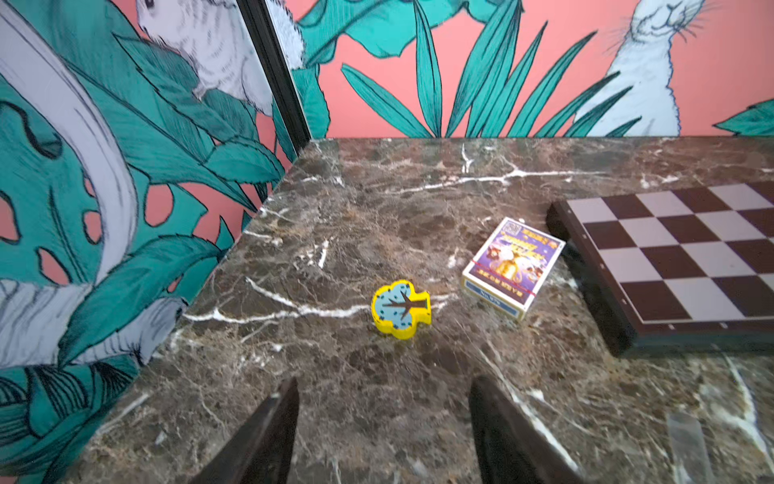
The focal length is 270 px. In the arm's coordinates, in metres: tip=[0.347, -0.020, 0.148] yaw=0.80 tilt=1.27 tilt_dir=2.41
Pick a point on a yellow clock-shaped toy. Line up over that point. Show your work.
Yellow clock-shaped toy: pixel (400, 309)
Going straight down, the gripper lands at: (405, 459)
Gap right in the image ≈ 0.004 m
Gap up in the image ≈ 0.100 m
Image right, in the arm's axes = (cos(yaw), sin(yaw)) = (cos(0.80), sin(0.80)) = (0.697, 0.717)
Image up, in the arm's axes = (-sin(yaw), cos(yaw)) = (-0.717, 0.697)
Move = gap right × image right + gap up × image up = 0.004 × (0.697, 0.717) + 0.100 × (-0.717, 0.697) = (-0.069, 0.073) m
Target = tip + move = (0.347, -0.020) + (-0.069, 0.073) = (0.278, 0.053) m
Length of the move = √((-0.069)² + 0.073²) = 0.100 m
Lined up already (within 0.02 m)? 0.100 ≥ 0.02, so no
